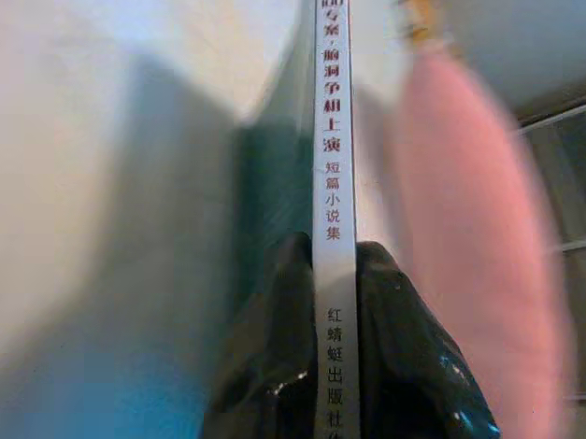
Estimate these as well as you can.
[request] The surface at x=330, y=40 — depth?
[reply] The surface at x=330, y=40 lies at roughly 3.8 in from the camera.
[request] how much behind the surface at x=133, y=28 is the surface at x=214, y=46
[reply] The distance from the camera to the surface at x=214, y=46 minus the distance to the surface at x=133, y=28 comes out to 2.3 in.
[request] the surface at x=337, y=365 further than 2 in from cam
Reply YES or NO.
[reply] YES
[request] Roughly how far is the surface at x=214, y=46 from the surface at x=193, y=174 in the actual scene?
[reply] In the real scene, the surface at x=214, y=46 and the surface at x=193, y=174 are separated by 4.3 in, point to point.
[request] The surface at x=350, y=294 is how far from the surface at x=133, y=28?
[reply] Between the surface at x=133, y=28 and the surface at x=350, y=294, the distance is 7.6 in.
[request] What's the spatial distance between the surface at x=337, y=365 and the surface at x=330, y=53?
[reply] The direct distance between the surface at x=337, y=365 and the surface at x=330, y=53 works out to 2.8 in.
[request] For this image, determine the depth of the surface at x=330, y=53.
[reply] Along the camera's viewing axis, the surface at x=330, y=53 is 3.7 in out.
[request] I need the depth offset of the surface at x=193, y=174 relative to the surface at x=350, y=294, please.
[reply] The depth gap between the surface at x=350, y=294 and the farther surface at x=193, y=174 is 5.0 in.
